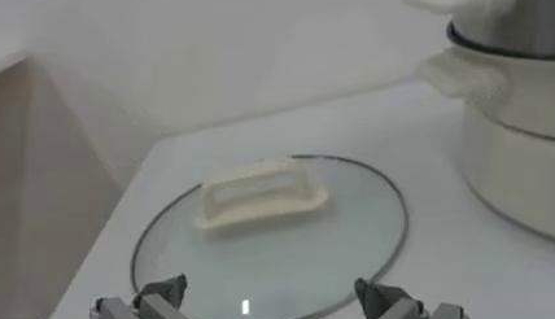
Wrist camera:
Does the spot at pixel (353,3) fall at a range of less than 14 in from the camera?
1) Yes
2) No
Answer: 2) No
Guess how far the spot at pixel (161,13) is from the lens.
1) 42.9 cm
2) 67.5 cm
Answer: 2) 67.5 cm
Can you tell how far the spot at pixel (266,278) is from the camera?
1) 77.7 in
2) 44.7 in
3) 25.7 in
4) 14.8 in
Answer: 4) 14.8 in
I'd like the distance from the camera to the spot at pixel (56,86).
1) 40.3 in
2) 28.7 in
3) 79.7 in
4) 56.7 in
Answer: 2) 28.7 in
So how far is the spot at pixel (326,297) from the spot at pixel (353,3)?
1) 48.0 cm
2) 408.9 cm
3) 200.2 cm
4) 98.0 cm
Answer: 1) 48.0 cm
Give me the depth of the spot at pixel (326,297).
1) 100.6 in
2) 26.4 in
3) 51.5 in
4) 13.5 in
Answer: 4) 13.5 in
